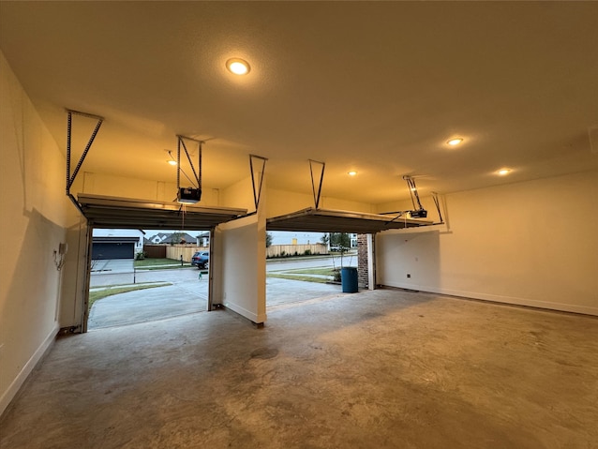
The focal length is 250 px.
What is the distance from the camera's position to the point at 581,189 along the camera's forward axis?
16.4 feet

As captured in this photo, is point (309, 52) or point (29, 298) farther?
point (29, 298)

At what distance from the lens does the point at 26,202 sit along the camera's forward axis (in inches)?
98.6

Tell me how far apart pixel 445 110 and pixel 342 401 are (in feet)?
10.4

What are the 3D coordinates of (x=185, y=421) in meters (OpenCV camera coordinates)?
(-0.96, 1.67, 2.09)

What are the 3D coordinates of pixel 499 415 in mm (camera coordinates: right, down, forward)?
(1728, 1650, 2127)

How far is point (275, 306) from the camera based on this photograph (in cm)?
612

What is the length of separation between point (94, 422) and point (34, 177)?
2.54 metres

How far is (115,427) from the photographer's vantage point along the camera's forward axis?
202cm

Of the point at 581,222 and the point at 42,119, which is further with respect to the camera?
the point at 581,222

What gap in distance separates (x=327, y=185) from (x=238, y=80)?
13.0 ft

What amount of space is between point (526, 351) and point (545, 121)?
2.99 meters

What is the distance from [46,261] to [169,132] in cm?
237

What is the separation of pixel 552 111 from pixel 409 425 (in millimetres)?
3518

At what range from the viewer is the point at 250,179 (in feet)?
16.4

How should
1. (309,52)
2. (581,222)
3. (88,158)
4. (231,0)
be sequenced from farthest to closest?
1. (581,222)
2. (88,158)
3. (309,52)
4. (231,0)

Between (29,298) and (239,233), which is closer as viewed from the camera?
(29,298)

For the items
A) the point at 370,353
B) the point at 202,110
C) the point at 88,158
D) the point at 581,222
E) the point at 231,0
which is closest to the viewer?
the point at 231,0

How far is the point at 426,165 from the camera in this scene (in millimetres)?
4509

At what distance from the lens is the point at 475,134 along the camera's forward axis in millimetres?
3279

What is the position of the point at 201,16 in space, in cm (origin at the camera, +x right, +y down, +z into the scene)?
(-60, -130, 154)

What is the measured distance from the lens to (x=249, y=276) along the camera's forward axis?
190 inches

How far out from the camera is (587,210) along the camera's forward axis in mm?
4924
